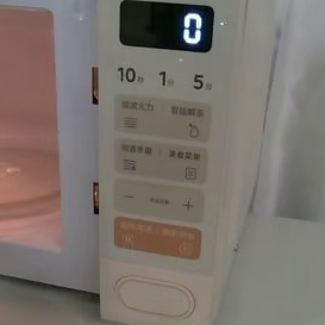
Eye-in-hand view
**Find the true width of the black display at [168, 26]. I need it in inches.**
The real width of the black display at [168, 26] is roughly 1.0 inches.

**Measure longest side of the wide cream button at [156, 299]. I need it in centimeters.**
Lengthwise, the wide cream button at [156, 299] comes in at around 5.8 centimeters.

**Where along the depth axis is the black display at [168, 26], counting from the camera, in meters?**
The black display at [168, 26] sits 0.253 meters from the camera.

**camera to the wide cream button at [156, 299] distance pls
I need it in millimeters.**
The z-distance from the camera to the wide cream button at [156, 299] is 326 millimeters.

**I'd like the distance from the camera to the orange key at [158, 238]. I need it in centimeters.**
The orange key at [158, 238] has a depth from the camera of 30.5 centimeters.

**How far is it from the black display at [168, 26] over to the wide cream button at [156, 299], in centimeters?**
Straight-line distance, the black display at [168, 26] to the wide cream button at [156, 299]: 17.7 centimeters.

